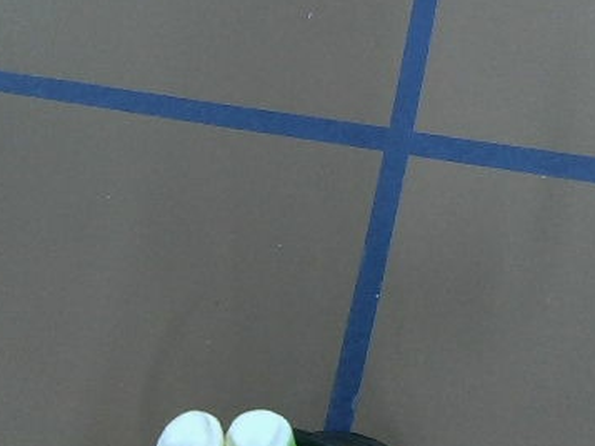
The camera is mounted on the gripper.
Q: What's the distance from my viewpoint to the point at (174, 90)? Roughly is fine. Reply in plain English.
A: In camera coordinates, the point at (174, 90) has a depth of 13 in.
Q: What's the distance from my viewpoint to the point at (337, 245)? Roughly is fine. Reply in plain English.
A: In camera coordinates, the point at (337, 245) has a depth of 12 in.
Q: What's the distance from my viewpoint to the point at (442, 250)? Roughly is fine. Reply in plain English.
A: In camera coordinates, the point at (442, 250) has a depth of 12 in.
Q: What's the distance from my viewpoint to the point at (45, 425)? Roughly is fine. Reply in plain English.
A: In camera coordinates, the point at (45, 425) has a depth of 13 in.
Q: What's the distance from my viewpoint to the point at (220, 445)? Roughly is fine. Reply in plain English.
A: In camera coordinates, the point at (220, 445) has a depth of 7 in.
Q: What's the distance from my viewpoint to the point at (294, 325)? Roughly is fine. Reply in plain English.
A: In camera coordinates, the point at (294, 325) has a depth of 12 in.
